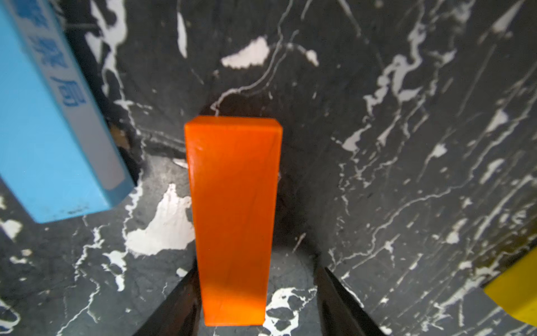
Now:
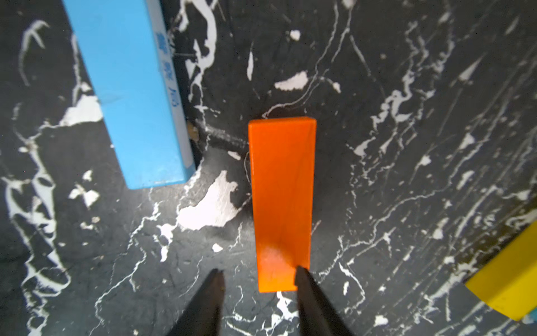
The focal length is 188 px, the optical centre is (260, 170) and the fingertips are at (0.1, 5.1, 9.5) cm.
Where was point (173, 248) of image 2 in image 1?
[129, 277]
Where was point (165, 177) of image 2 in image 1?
[83, 204]
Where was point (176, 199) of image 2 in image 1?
[119, 222]
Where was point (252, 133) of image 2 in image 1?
[191, 140]
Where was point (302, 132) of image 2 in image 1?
[261, 142]
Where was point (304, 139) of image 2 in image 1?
[264, 151]
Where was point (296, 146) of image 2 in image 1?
[252, 161]
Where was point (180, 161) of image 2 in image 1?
[96, 183]
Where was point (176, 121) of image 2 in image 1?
[84, 128]
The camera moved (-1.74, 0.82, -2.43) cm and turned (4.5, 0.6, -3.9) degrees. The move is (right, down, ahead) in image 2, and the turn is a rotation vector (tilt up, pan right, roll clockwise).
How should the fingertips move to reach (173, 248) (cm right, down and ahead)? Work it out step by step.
In image 1: (129, 277)
Lens distortion: small
With the camera's turn undone = (129, 277) rotated by (-4.5, -0.6, 3.9) degrees = (112, 288)
Shift in x = 112 - 173 = -61 px
Pixels from centre = 112 - 260 = -148 px
Depth = (focal length × move right - pixels from centre × move ahead) / shift = (188 × (-1.74) - (-148) × (-2.43)) / (-61) = (-327.12 - 359.64) / (-61) = -686.76 / (-61) = 11.3 cm
Right of the camera ≈ -5.2 cm
Down from the camera ≈ 4.4 cm
Offset = (right, down, depth) - fingertips = (-5.2, 4.4, 11.3) - (0.1, 5.1, 9.5) = (-5.3, -0.7, 1.8) cm
Would closing now pinch that exact spot? no
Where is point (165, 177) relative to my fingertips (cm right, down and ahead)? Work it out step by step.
In image 1: (83, 204)
Lens distortion: small
With the camera's turn undone = (83, 204) rotated by (-4.5, -0.6, 3.9) degrees = (74, 207)
Shift in x = 74 - 165 = -91 px
Pixels from centre = 74 - 260 = -186 px
Depth = (focal length × move right - pixels from centre × move ahead) / shift = (188 × (-1.74) - (-186) × (-2.43)) / (-91) = (-327.12 - 451.98) / (-91) = -779.1 / (-91) = 8.6 cm
Right of the camera = (x - centre x) × depth / focal length = (165 - 260) × 8.6 / 188 = -4.3 cm
Down from the camera = (y - centre y) × depth / focal length = (177 - 170) × 8.6 / 188 = 0.3 cm
Offset = (right, down, depth) - fingertips = (-4.3, 0.3, 8.6) - (0.1, 5.1, 9.5) = (-4.4, -4.8, -0.9) cm
Would closing now pinch that exact spot? no
